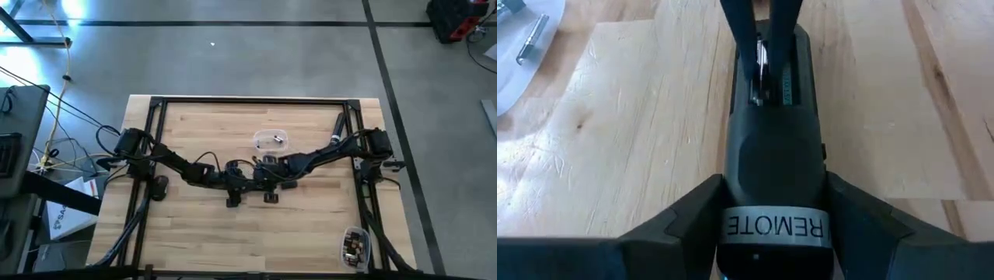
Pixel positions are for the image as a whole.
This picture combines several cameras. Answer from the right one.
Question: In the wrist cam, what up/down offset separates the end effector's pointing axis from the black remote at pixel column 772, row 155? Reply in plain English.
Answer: It's 18 mm up.

